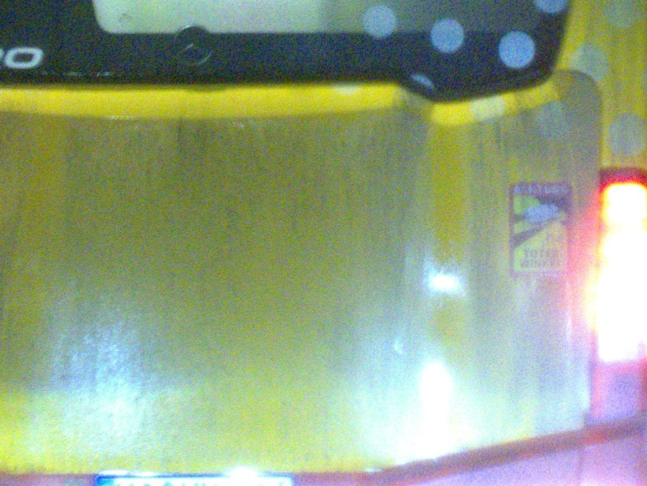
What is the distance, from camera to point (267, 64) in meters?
5.36

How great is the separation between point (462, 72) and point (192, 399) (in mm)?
1102

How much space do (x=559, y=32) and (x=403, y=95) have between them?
44 cm

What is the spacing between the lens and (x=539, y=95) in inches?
213

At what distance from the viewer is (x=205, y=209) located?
17.5ft

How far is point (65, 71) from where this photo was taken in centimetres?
536

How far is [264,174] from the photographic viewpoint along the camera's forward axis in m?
5.35

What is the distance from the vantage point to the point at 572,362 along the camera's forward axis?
212 inches

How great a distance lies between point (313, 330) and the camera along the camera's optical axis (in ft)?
17.6

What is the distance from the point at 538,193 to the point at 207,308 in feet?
3.00

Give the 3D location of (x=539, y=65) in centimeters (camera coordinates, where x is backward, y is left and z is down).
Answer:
(-542, -57, -46)

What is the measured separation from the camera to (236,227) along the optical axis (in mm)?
5345

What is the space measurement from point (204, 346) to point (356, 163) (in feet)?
2.02

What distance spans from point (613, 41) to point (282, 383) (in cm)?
124

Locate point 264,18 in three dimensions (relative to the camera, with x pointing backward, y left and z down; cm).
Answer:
(-538, 15, -58)

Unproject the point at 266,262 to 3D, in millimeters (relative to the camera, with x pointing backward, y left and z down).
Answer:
(-5379, 148, 49)

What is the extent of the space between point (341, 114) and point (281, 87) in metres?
0.17

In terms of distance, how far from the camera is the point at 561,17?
5.39 metres
